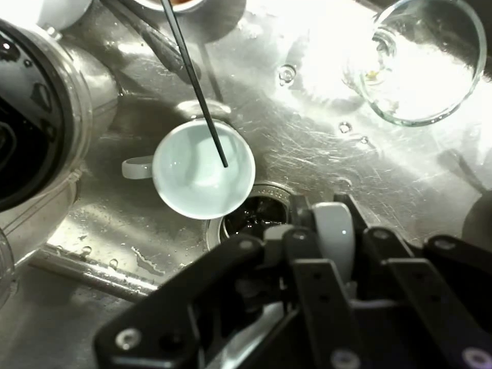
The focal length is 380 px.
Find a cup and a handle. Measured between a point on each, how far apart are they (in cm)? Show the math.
Cup: pixel (203, 188), depth ≈ 37.9 cm
Handle: pixel (137, 165), depth ≈ 32.4 cm
Difference in the image plane ≈ 5.3 cm
Depth difference = 37.9 − 32.4 = 5.5 cm
Total distance = √(difference in the image plane² + depth difference²) = √(5.3² + 5.5²) = 7.6 cm
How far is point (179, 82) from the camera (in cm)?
36.6
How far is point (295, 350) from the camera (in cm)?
8.2
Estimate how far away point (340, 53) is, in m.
0.362
